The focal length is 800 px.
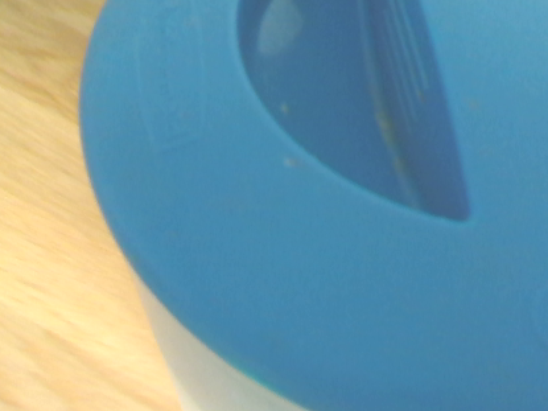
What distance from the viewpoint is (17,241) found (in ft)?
1.338

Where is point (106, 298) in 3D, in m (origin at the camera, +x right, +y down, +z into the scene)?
(-0.083, 0.046, 0.401)

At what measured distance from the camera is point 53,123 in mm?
432

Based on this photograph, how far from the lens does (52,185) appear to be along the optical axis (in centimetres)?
42.0

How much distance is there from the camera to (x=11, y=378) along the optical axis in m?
0.384

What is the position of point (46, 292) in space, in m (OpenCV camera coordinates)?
(-0.112, 0.043, 0.399)

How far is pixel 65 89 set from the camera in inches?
17.33

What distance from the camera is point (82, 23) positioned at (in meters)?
0.455

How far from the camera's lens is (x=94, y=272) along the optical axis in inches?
15.94

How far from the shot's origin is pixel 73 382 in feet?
1.263

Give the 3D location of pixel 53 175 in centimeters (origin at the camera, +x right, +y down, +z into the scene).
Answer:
(-11.4, -1.6, 42.2)

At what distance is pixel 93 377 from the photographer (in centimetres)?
38.6
